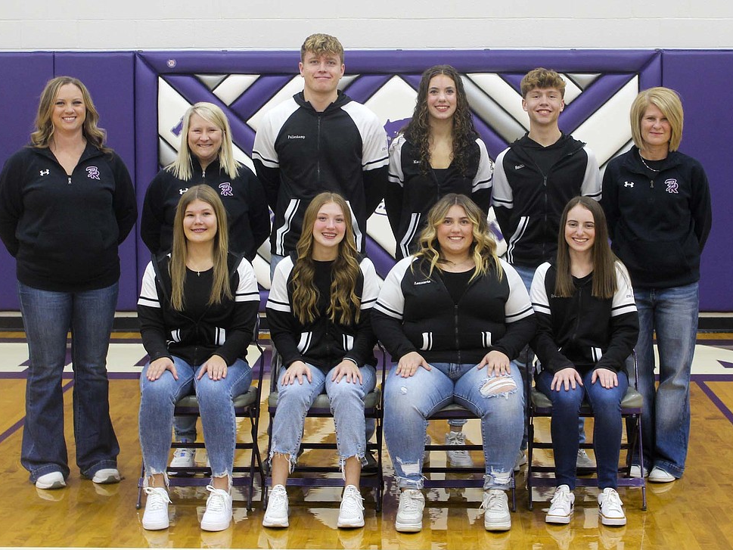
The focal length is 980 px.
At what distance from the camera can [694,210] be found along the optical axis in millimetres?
3664

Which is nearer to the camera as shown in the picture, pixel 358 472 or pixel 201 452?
pixel 358 472

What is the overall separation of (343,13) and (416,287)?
142 inches

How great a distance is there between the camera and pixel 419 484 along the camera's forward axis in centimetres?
330

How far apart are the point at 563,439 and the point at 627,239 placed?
83 centimetres

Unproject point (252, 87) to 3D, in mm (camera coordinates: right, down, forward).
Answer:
(-748, -1229, 6425)

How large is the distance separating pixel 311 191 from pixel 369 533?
1321 millimetres

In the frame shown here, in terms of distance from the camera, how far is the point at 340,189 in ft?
12.5

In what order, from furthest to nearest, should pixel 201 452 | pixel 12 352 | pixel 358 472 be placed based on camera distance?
pixel 12 352 → pixel 201 452 → pixel 358 472

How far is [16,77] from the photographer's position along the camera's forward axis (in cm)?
650

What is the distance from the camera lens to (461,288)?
342cm

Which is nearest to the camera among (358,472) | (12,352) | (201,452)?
(358,472)

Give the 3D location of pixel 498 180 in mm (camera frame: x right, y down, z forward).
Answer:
(511, -367, 3807)

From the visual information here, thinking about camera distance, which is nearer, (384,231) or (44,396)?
(44,396)

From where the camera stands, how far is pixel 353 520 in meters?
3.22

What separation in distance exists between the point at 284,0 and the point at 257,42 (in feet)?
1.10

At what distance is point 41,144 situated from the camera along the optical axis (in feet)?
11.8

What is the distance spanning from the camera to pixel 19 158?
359 centimetres

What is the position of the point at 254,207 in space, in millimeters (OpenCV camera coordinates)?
(-440, -265, 3857)

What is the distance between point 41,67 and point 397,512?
4.47 metres

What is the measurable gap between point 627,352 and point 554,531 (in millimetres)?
688

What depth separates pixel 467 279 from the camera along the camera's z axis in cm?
343

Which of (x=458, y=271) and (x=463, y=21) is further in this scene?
(x=463, y=21)
